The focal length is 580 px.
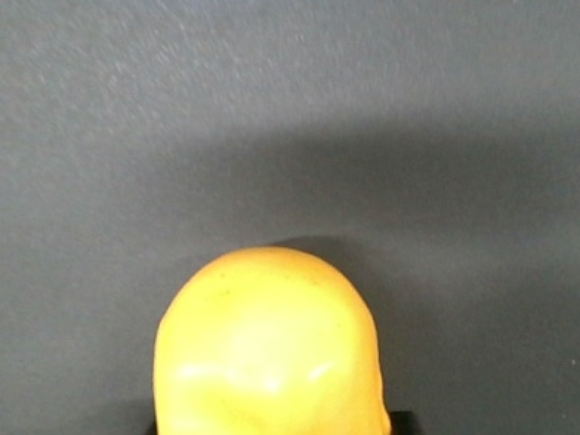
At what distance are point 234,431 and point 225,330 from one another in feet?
0.07

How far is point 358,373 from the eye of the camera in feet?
0.39

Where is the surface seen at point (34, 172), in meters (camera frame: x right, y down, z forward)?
(-0.066, -0.012, 0.154)

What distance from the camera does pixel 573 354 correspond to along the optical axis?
0.16 metres

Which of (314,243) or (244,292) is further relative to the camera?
(314,243)

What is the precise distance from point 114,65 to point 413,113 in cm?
7.7

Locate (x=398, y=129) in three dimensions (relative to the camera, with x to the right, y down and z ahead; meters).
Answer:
(0.028, -0.023, 0.148)

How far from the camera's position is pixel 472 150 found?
0.487 feet

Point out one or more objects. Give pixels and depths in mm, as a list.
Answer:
- potato [267, 388]: 114 mm

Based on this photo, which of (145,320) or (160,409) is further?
(145,320)

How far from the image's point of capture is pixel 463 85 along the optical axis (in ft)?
0.48

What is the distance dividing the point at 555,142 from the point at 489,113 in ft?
0.06

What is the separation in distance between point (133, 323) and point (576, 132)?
12.9cm

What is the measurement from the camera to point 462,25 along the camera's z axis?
0.14 meters

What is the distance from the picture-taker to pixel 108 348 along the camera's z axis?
0.16 metres

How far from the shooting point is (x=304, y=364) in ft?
0.38

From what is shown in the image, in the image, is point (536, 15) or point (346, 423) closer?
point (346, 423)

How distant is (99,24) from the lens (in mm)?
147
